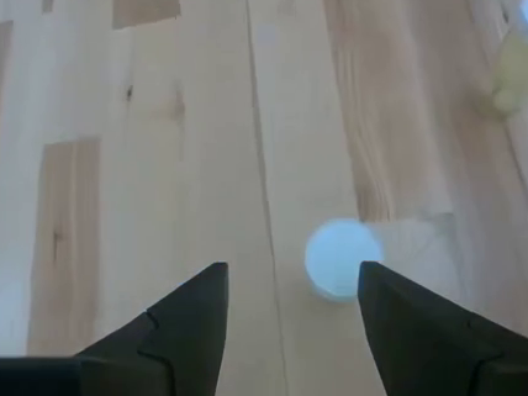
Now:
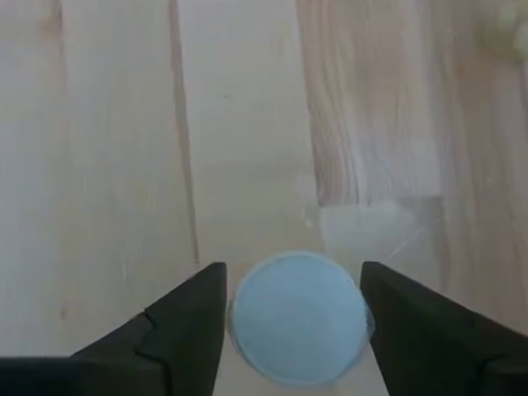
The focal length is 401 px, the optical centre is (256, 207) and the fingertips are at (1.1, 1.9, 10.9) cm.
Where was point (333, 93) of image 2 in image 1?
[366, 143]
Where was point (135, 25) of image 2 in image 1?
[230, 108]
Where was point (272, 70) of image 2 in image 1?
[322, 130]
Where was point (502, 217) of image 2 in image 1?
[502, 226]
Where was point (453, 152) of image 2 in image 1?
[458, 181]
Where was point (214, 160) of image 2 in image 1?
[284, 193]
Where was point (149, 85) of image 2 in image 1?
[240, 145]
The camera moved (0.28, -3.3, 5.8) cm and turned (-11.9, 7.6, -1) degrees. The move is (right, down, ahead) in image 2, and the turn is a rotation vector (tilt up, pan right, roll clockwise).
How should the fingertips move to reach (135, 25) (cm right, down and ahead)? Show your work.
Same point in image 1: (230, 108)
Lens distortion: small
Corrected for the turn = (230, 108) rotated by (11.9, -7.6, 1) degrees = (174, 10)
Disparity in x = 174 - 135 = 39 px
Pixels from centre = 174 - 256 = -82 px
Depth = (focal length × move right - pixels from centre × move ahead) / disparity = (401 × 0.28 - (-82) × 5.8) / 39 = (112.28 - (-475.6)) / 39 = 587.88 / 39 = 15.1 cm
Right of the camera = (x - centre x) × depth / focal length = (135 - 256) × 15.1 / 401 = -4.6 cm
Down from the camera = (y - centre y) × depth / focal length = (25 - 207) × 15.1 / 401 = -6.9 cm
From the fingertips = (right, down, depth) - fingertips = (-4.6, -6.9, 15.1) - (1.1, 1.9, 10.9) = (-5.7, -8.8, 4.2) cm
Is that point where the fingertips would close? no
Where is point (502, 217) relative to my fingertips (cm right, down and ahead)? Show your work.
Same point in image 1: (502, 226)
Lens distortion: small
Corrected for the turn = (502, 226) rotated by (11.9, -7.6, 1) degrees = (436, 147)
Disparity in y = 147 - 217 = -70 px
Pixels from centre = 147 - 207 = -60 px
Depth = (focal length × move down - pixels from centre × move ahead) / disparity = (401 × (-3.3) - (-60) × 5.8) / (-70) = (-1323.3 - (-348)) / (-70) = -975.3 / (-70) = 13.9 cm
Right of the camera = (x - centre x) × depth / focal length = (502 - 256) × 13.9 / 401 = 8.5 cm
Down from the camera = (y - centre y) × depth / focal length = (217 - 207) × 13.9 / 401 = 0.3 cm
From the fingertips = (right, down, depth) - fingertips = (8.5, 0.3, 13.9) - (1.1, 1.9, 10.9) = (7.4, -1.6, 3.0) cm
Is that point where the fingertips would close? no
